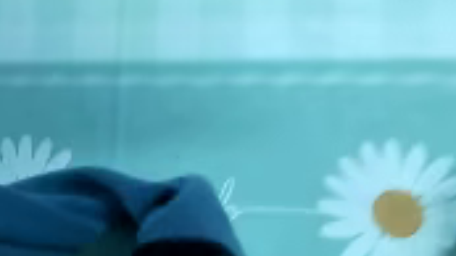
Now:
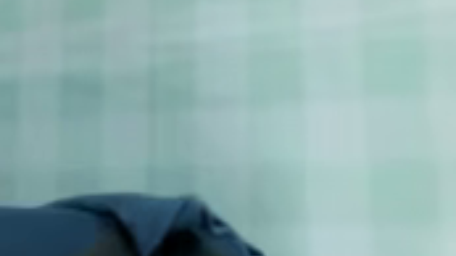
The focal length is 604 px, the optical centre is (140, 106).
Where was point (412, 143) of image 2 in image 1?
out of view
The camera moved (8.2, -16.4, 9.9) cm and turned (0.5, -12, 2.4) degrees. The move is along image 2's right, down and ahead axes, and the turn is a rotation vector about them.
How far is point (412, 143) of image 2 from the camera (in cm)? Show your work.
Same point in image 1: out of view, so can't triangulate
Depth by eye ≈ 38.6 cm
